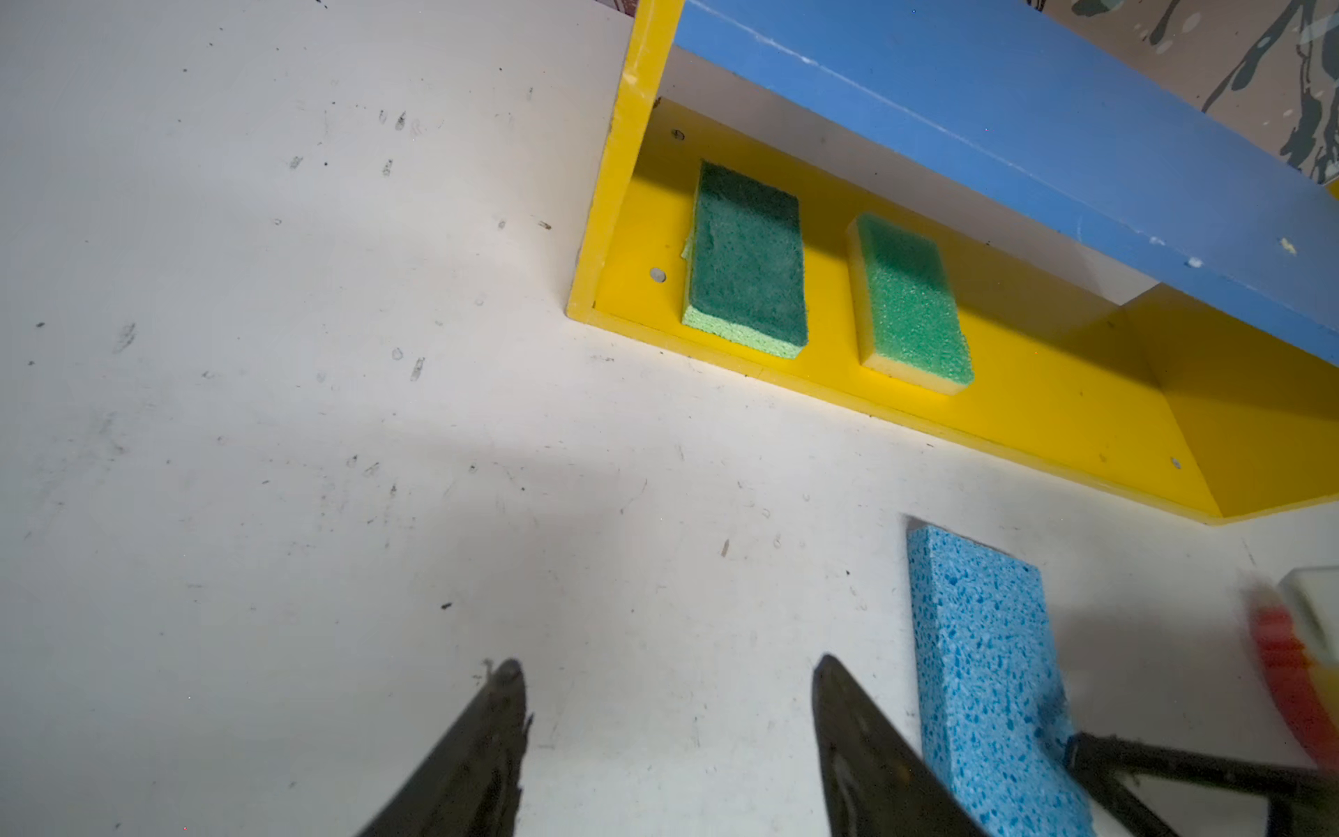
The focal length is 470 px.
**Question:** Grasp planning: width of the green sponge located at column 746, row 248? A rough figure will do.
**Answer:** Around 7 centimetres

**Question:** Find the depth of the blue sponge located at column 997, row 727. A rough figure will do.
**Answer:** Around 21 centimetres

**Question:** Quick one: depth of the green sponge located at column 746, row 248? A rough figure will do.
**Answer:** Around 27 centimetres

